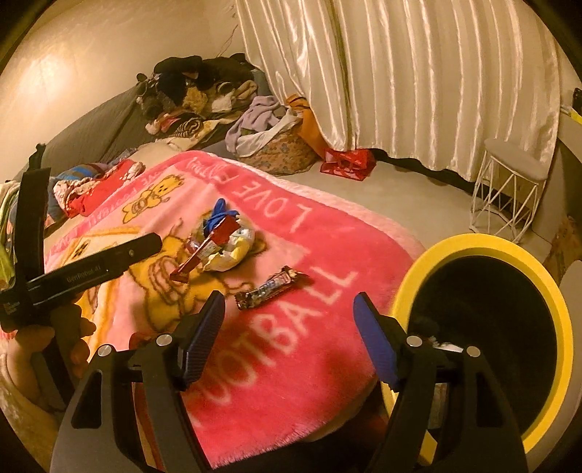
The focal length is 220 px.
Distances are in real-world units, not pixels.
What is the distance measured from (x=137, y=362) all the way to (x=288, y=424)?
0.151 metres

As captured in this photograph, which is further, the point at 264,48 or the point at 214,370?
the point at 264,48

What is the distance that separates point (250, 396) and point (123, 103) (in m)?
2.327

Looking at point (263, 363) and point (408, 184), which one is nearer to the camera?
point (263, 363)

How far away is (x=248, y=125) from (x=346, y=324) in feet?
4.665

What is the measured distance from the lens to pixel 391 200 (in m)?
1.134

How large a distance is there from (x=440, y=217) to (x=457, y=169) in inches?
12.87

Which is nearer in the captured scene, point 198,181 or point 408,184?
point 198,181

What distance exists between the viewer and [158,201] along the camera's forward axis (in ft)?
1.622

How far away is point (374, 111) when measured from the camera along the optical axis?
3.707 ft

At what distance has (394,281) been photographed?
0.235m

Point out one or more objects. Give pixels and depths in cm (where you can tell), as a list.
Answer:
- cream curtain (400,73): 83.4 cm
- red bag (349,164): 135.9 cm
- white wire stool (509,189)
- laundry basket (276,149): 134.1 cm
- pink blanket (291,328): 21.1 cm
- dark candy bar wrapper (273,287): 23.3 cm

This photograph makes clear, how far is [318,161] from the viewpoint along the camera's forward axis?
1.562 m

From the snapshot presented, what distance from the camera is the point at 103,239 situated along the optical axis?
427 mm

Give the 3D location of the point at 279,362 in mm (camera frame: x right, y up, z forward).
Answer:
(-10, -116, 187)

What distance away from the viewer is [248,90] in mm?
1481

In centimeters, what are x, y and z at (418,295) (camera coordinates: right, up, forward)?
(12.3, -5.4, 18.3)

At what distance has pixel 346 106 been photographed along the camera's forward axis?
1.170m
